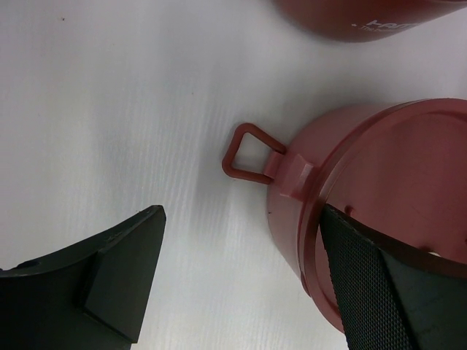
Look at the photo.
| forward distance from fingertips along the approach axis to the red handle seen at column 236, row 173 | 47 millimeters |
